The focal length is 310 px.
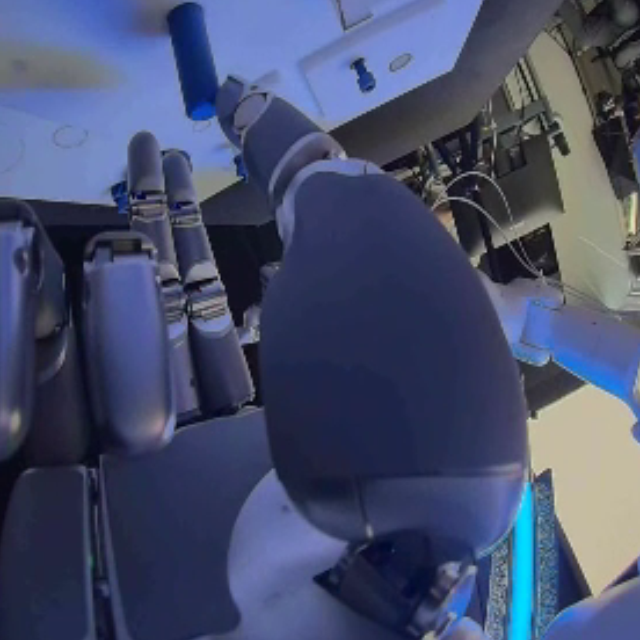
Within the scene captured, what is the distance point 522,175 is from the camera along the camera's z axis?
1.319 m

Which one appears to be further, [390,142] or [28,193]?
[390,142]

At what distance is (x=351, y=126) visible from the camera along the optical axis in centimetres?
36.0

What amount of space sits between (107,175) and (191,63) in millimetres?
170

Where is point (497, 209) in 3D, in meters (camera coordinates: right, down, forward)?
(0.898, -0.388, 1.404)

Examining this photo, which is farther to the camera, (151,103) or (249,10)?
(151,103)

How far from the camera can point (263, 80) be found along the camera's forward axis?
0.597ft

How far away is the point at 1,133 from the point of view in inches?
3.78

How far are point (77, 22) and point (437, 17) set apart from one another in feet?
0.746

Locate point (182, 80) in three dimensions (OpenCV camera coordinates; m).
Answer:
(-0.050, -0.071, 0.093)

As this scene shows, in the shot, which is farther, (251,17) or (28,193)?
(28,193)

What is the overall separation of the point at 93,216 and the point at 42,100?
21.2 cm

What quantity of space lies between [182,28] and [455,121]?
2.065 feet

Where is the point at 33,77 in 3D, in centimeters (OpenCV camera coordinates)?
(-13.0, -8.3, 8.2)

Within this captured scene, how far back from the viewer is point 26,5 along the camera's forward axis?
2.06 inches

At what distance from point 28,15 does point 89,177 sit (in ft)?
0.503

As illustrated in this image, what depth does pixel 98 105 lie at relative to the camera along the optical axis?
12.6cm

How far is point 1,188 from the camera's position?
0.137m

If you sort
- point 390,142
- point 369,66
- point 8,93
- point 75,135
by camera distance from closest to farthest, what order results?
point 8,93, point 75,135, point 369,66, point 390,142

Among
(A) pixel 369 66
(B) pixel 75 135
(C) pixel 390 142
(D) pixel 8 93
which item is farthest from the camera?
(C) pixel 390 142

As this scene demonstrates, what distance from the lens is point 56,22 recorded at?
6.7cm

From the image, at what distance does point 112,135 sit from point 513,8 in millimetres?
366

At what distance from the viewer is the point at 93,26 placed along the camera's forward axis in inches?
3.16
